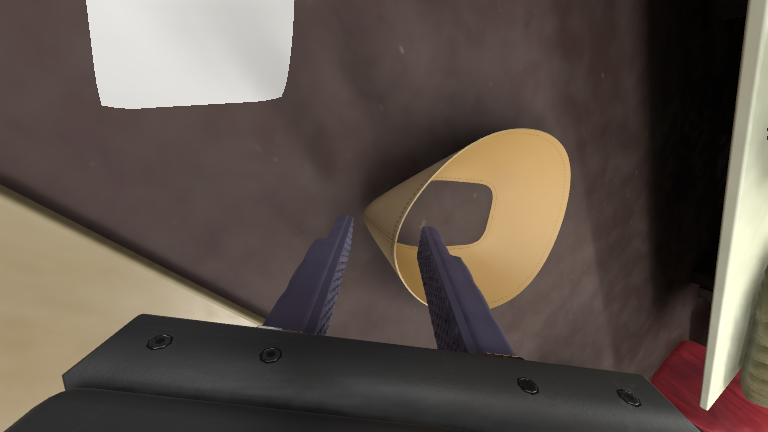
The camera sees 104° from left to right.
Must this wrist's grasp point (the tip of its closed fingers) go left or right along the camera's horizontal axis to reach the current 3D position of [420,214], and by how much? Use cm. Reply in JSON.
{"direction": "right", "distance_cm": 3.4}

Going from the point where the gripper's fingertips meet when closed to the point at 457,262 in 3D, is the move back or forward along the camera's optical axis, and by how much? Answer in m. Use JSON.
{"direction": "back", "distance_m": 0.054}

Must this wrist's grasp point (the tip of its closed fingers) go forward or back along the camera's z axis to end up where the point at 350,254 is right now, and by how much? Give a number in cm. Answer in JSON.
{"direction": "forward", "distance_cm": 6.5}

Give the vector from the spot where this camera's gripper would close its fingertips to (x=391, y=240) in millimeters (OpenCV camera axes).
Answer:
(4, 2, 0)

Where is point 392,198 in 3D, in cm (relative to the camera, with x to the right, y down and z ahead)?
(0.7, -1.3, 23.1)

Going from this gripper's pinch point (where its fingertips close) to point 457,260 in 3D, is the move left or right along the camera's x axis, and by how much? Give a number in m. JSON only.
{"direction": "right", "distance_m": 0.037}

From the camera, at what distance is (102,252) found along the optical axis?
0.598 feet

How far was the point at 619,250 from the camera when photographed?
0.493 metres

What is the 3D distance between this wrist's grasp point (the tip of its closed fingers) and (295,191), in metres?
0.082

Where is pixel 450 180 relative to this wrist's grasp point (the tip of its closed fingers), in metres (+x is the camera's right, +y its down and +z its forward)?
(0.064, -0.050, 0.088)

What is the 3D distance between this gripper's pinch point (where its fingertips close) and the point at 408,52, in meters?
0.150

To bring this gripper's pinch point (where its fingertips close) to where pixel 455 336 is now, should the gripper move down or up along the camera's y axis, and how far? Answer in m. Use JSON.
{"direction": "down", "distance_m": 0.028}

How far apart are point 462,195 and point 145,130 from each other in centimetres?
26.1

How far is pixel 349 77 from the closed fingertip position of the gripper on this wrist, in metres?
0.124

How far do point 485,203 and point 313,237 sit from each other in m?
0.188

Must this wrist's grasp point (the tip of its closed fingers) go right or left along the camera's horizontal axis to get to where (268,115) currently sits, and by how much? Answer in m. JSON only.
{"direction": "left", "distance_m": 0.082}

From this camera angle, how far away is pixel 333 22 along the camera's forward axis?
0.211m

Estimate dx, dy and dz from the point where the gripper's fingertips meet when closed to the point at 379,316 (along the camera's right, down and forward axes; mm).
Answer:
(-6, 88, 101)

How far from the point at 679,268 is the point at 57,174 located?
93.6cm

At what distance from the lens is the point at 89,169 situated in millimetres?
178
